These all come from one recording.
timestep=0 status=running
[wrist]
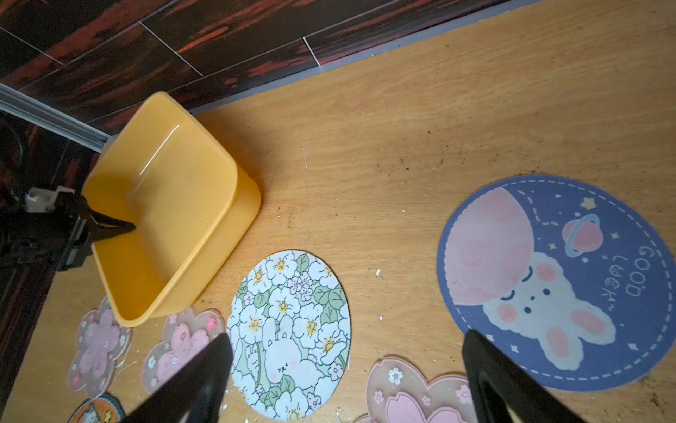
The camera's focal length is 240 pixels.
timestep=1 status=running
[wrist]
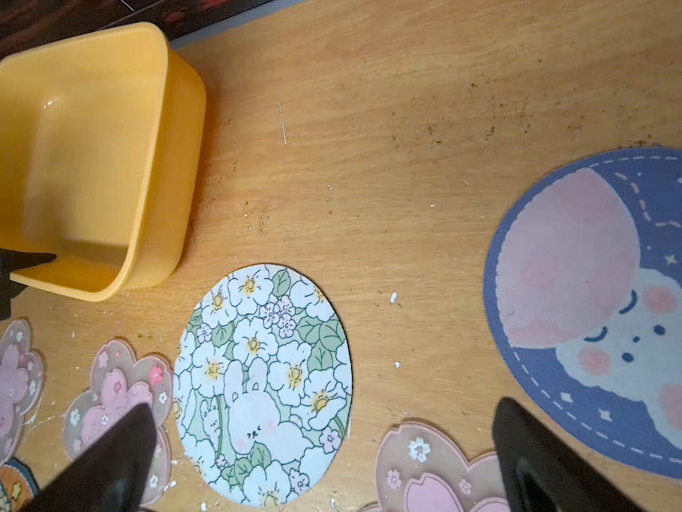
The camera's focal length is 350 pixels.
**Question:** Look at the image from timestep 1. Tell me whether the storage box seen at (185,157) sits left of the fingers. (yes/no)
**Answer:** yes

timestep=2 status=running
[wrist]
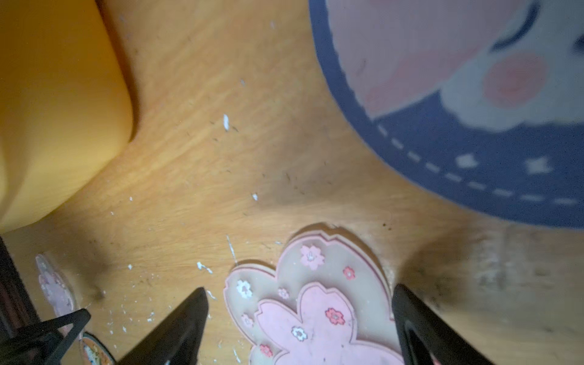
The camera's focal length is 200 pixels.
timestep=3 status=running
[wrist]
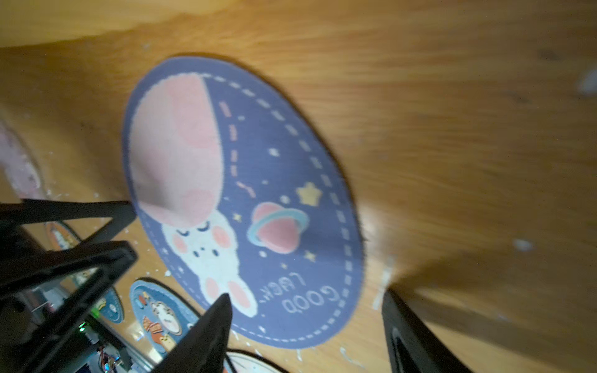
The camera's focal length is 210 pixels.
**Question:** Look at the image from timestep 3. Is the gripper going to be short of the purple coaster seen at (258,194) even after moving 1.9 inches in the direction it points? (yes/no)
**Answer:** no

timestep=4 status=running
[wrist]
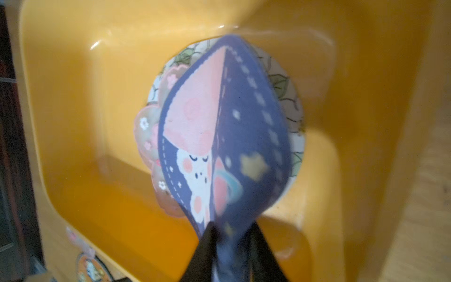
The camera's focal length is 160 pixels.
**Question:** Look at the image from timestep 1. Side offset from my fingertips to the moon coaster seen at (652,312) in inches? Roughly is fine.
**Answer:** In the left-right direction, the moon coaster seen at (652,312) is displaced from the claw by 8 inches to the right.

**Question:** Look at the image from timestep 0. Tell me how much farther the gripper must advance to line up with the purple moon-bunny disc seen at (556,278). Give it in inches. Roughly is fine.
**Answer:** The purple moon-bunny disc seen at (556,278) lies ahead of the gripper tips, along the gripper axis, by 4 inches.

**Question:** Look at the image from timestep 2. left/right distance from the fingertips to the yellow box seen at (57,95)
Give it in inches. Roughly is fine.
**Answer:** Taken left-right from the claw, the yellow box seen at (57,95) is located 5 inches to the left.

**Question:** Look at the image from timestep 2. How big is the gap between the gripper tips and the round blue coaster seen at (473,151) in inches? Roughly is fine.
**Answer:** The round blue coaster seen at (473,151) sits 4 inches from the gripper's fingertips.

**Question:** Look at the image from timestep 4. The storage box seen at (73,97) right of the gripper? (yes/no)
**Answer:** no

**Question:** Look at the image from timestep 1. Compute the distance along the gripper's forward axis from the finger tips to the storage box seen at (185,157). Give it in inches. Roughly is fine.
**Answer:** Looking down the gripper's axis, the fingertips are behind the storage box seen at (185,157) by 10 inches.

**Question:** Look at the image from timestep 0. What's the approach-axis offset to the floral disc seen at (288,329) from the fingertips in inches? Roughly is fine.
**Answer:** Moving straight along its axis, the tool tip reaches the level of the floral disc seen at (288,329) after 5 inches.

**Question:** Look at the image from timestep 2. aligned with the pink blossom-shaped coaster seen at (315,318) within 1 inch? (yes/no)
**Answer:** no

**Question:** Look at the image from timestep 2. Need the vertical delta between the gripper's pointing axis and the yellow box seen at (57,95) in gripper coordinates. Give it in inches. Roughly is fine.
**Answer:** According to the wrist camera, the yellow box seen at (57,95) sits relative to the claw's center line at 3 inches up.

